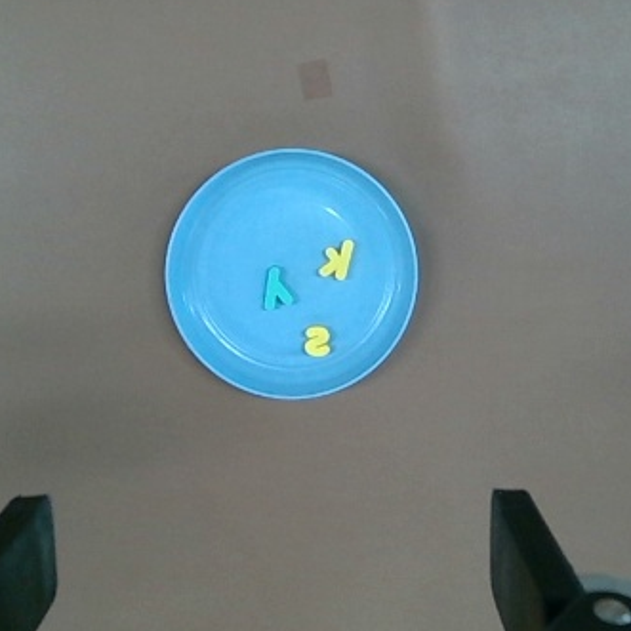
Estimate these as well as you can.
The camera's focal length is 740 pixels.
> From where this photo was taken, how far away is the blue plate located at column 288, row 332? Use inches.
Estimated at 23.7in.
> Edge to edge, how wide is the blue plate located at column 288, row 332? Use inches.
I'd put it at 7.8in.
